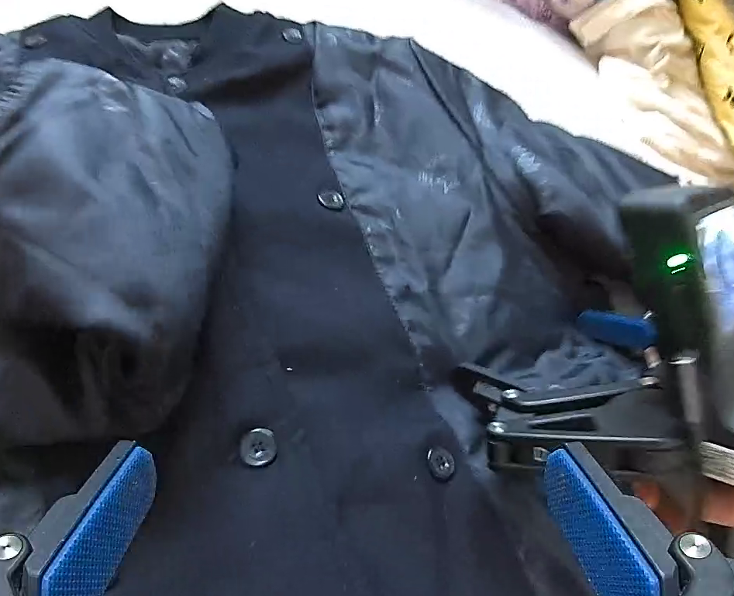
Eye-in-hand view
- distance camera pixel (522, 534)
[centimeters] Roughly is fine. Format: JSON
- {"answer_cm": 19}
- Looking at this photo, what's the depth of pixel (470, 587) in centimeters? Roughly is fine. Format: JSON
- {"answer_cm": 17}
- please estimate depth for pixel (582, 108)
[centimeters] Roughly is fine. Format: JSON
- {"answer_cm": 49}
